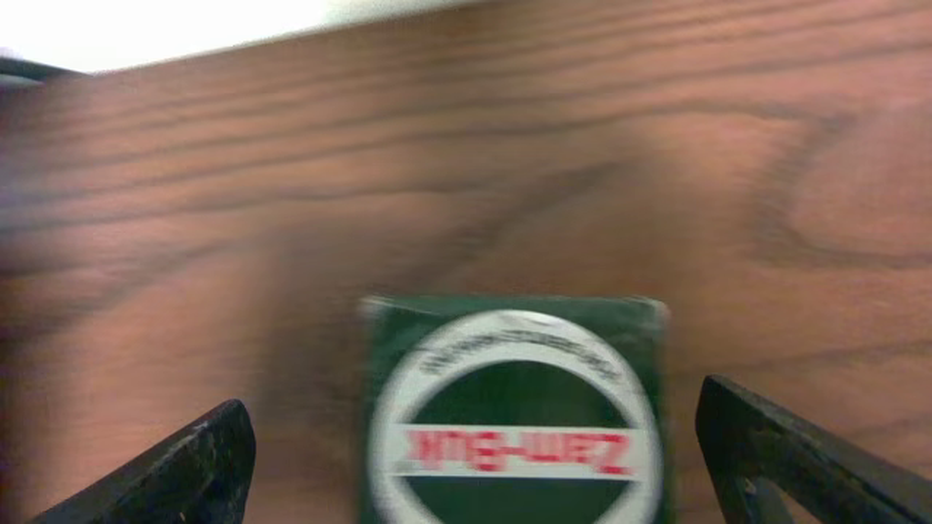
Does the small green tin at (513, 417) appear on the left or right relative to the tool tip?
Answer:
Right, I think.
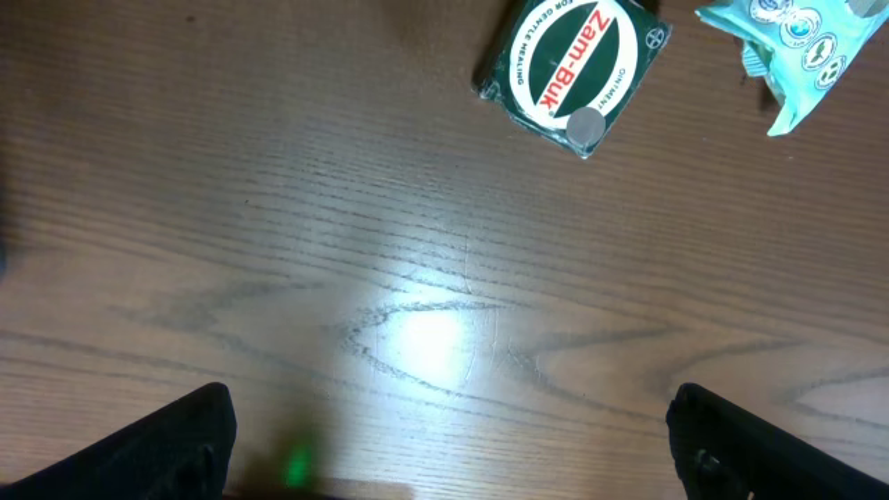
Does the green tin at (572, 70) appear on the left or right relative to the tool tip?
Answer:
Right, I think.
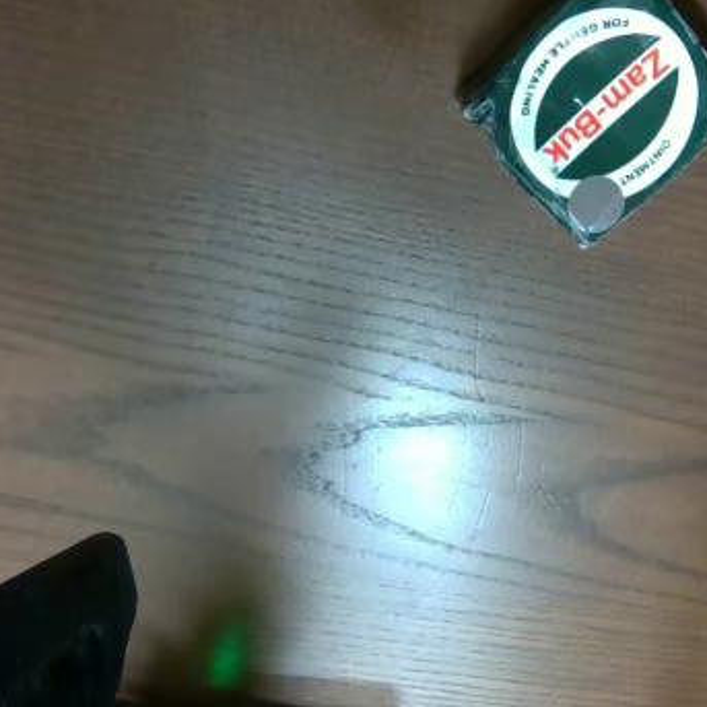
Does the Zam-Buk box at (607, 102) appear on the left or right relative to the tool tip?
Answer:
Right, I think.
